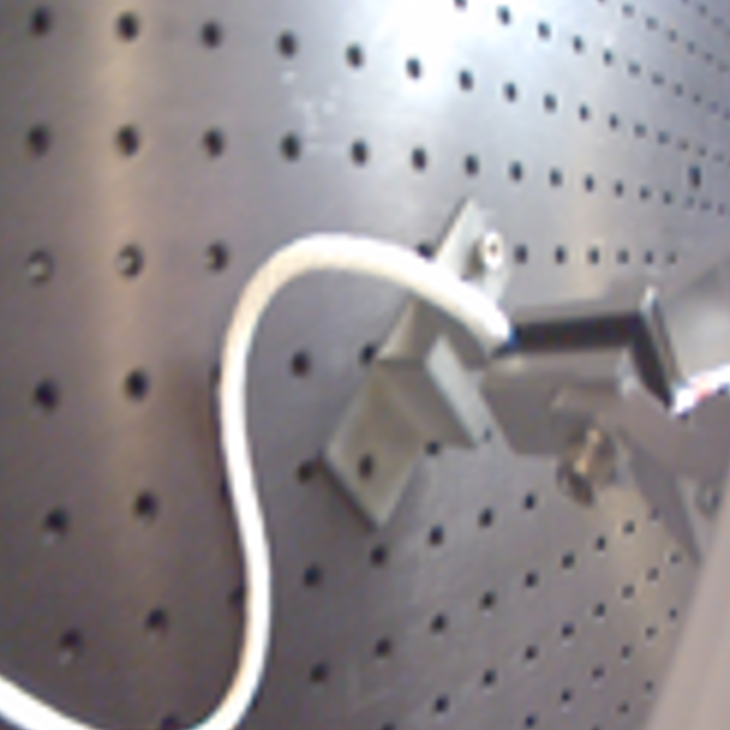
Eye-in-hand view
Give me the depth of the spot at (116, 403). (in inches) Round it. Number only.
6
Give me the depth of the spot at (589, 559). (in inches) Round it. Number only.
11
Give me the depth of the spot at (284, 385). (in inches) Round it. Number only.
7
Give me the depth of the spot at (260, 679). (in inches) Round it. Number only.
7
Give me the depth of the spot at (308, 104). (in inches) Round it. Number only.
7
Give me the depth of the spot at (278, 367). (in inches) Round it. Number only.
7
